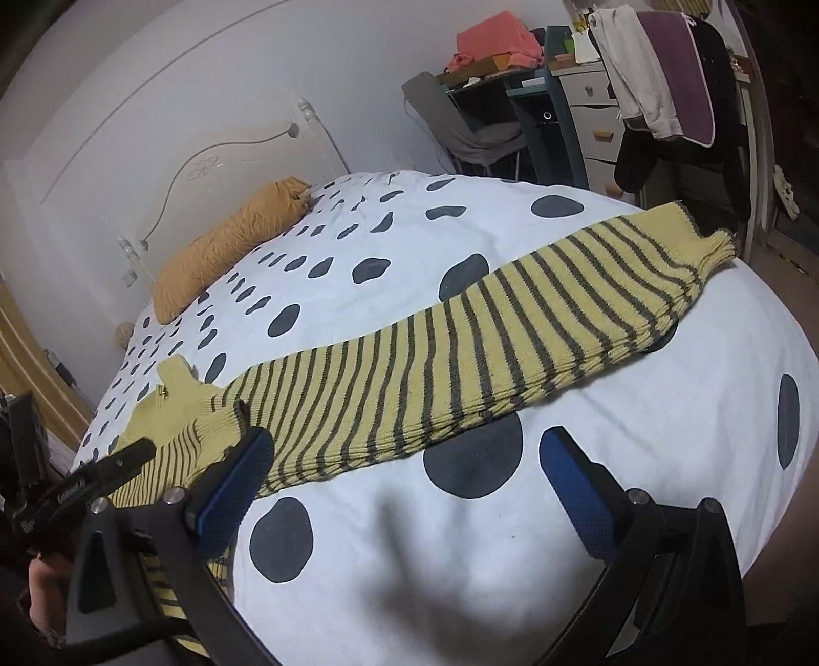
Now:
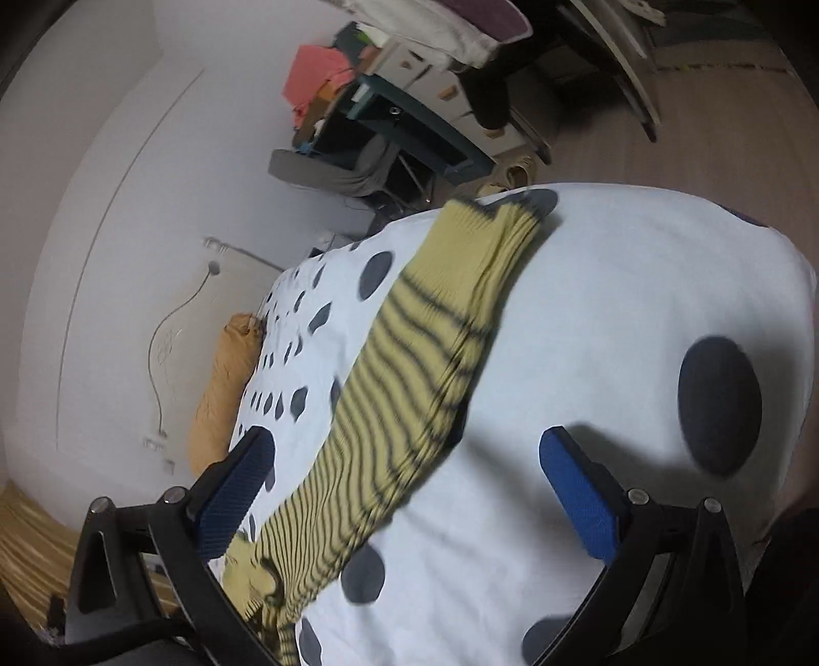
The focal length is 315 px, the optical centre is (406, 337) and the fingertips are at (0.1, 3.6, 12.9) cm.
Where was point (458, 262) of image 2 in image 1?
[684, 237]
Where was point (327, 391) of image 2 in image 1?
[438, 271]
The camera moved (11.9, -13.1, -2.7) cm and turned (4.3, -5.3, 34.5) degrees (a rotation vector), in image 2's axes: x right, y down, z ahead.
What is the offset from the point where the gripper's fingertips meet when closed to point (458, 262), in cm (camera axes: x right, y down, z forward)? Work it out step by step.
In image 1: (684, 237)
Lens distortion: too large to triangulate
Depth by eye ≈ 18.7 cm
Right of the camera ≈ 3.2 cm
Down from the camera ≈ -4.6 cm
Offset = (right, down, depth) - fingertips = (3.2, -4.6, 18.7) - (0.1, 3.6, 12.9) = (3.1, -8.2, 5.8) cm
Between the fingers? no
